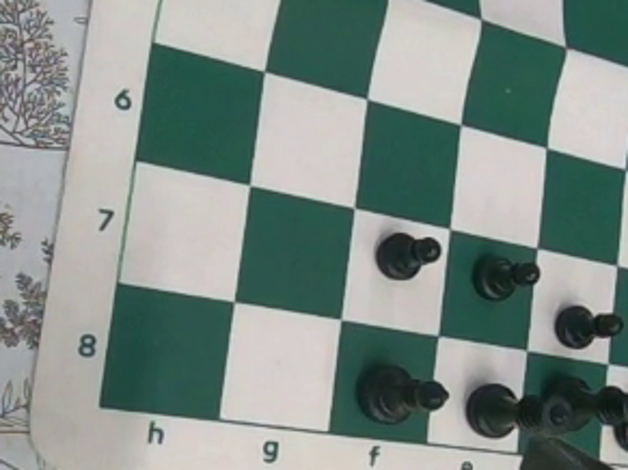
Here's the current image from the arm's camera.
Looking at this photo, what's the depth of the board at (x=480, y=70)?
0.335 m.
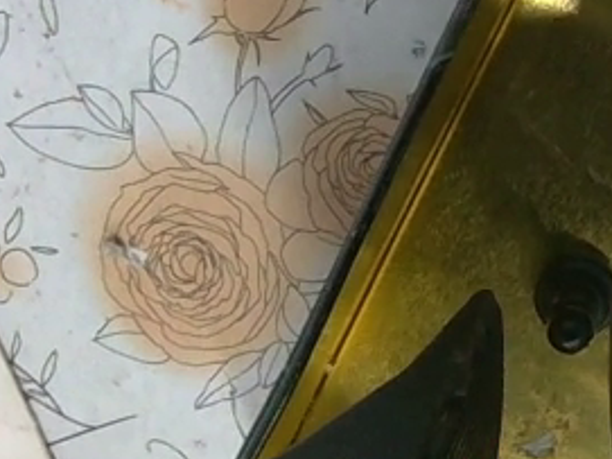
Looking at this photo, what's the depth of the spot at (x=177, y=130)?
0.201 m.
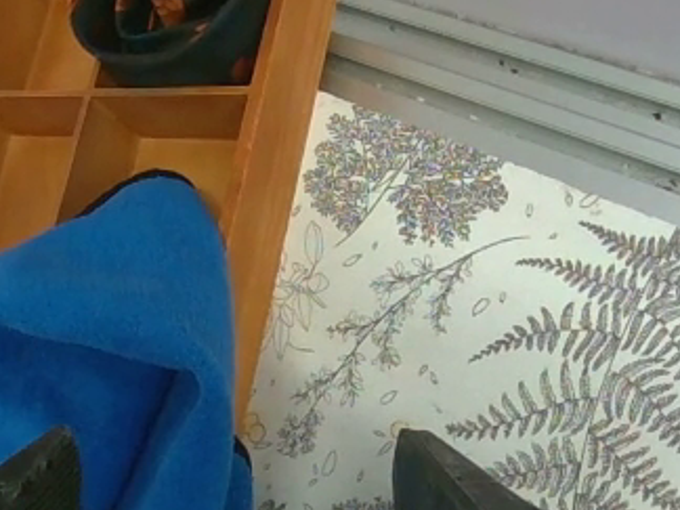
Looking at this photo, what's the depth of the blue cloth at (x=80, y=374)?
0.307 m.
